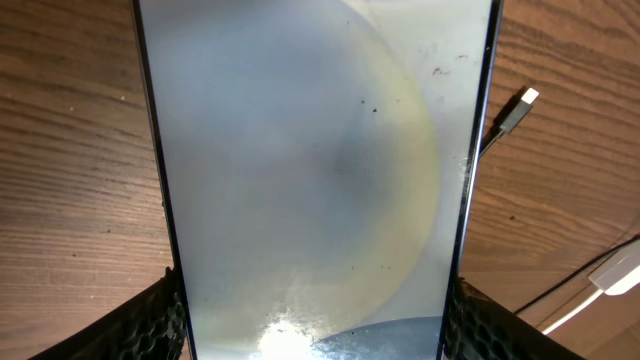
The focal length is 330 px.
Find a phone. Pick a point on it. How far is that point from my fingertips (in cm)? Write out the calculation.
Where the fingertips would meet: pixel (317, 295), depth: about 9.5 cm
Phone: pixel (316, 95), depth: about 6.9 cm
Ahead = object depth - fingertip depth = 6.9 - 9.5 = -2.6 cm
Right of the fingertips: about 0.0 cm
Down from the fingertips: about -5.2 cm
Straight-line distance = sqrt(ahead^2 + right^2 + down^2) = sqrt((-2.6)^2 + 0.0^2 + (-5.2)^2) = 5.8 cm
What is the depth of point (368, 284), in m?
0.083
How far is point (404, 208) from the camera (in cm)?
7.7
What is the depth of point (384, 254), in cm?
8.0
